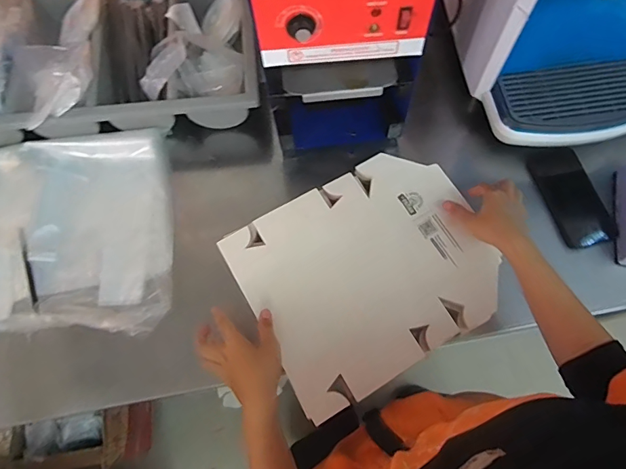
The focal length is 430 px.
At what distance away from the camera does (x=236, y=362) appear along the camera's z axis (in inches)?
20.08

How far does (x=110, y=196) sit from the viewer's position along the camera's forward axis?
69.0 centimetres

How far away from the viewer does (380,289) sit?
60.6 cm

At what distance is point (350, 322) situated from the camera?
0.59 m

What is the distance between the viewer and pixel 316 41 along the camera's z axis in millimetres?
504

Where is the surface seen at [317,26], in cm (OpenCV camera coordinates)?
(0.5, -23.2, 48.3)

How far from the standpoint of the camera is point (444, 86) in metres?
0.83

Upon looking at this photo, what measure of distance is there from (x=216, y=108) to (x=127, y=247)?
0.25 m

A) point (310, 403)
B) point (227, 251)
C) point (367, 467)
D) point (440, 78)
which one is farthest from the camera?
point (440, 78)

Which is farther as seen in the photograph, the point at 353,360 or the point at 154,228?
the point at 154,228

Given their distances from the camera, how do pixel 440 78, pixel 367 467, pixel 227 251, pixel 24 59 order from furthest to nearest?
pixel 440 78
pixel 24 59
pixel 227 251
pixel 367 467

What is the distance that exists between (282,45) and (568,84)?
1.536ft

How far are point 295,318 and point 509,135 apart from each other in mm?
427

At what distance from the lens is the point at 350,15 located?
475mm

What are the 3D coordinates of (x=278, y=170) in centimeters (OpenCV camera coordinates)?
(-6.3, -11.8, 80.8)

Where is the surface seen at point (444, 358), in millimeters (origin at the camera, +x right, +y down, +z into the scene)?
(448, 423, 1443)

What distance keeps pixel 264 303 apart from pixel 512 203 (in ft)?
1.18

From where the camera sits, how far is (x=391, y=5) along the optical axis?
18.35 inches

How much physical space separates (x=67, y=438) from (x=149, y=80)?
823mm

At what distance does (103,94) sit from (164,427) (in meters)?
1.04

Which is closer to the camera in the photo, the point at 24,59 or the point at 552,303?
the point at 552,303

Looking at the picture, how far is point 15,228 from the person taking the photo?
2.204 feet

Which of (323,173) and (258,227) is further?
(323,173)
